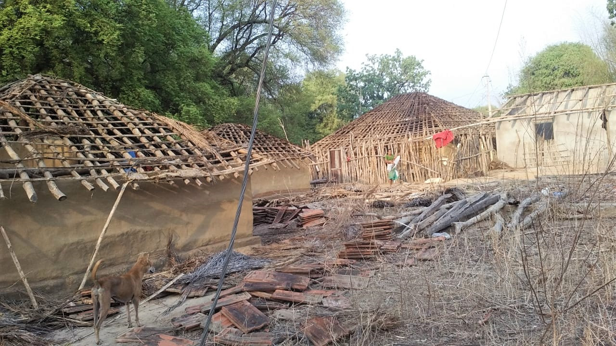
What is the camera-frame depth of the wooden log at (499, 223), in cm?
760.5
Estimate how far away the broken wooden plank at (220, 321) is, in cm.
462.1
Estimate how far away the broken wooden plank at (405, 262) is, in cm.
636.3
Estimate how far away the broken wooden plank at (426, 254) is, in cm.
679.3
